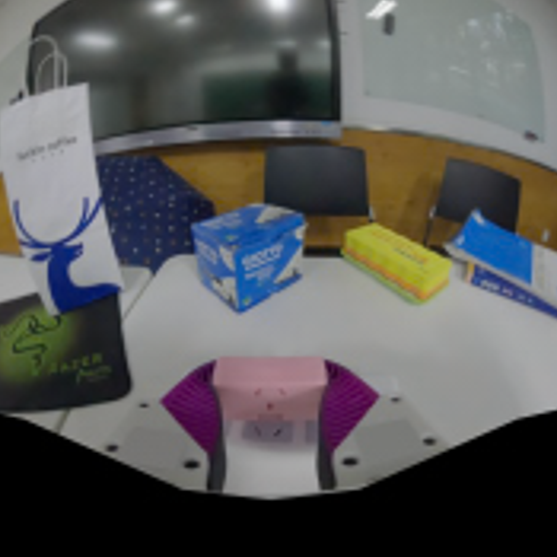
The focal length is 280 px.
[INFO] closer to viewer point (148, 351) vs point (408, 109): Point (148, 351)
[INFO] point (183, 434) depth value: 84 millimeters
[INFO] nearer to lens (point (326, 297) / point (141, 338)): Point (141, 338)
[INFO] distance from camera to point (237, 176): 1319 millimeters
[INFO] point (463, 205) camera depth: 1043 millimeters
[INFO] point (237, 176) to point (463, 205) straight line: 1116 millimeters
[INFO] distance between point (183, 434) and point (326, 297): 288 millimeters
